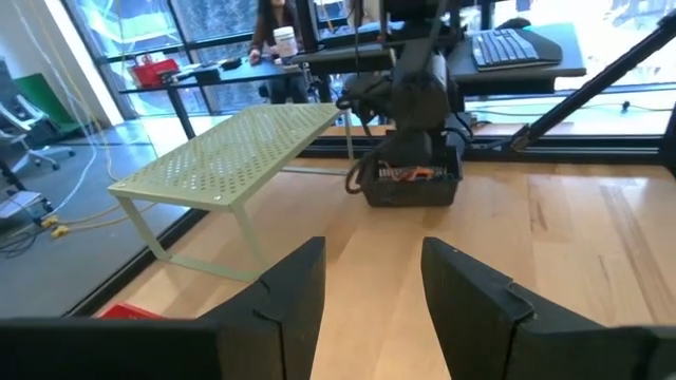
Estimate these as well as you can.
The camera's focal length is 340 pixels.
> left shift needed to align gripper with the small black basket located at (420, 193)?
no
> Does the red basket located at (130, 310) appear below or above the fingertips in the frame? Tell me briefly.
In the frame, the red basket located at (130, 310) is below the fingertips.
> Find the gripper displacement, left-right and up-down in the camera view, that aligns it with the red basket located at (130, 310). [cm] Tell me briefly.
Adjust 23.8 cm to the left and 18.9 cm down.
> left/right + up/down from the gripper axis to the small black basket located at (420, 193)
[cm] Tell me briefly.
Go 10.7 cm to the right and 11.9 cm down.
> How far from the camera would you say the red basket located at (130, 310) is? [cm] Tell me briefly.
Roughly 36.5 cm from the viewpoint.
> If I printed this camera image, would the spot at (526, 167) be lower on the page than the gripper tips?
No.
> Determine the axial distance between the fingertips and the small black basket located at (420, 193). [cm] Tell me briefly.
Approx. 38.2 cm.
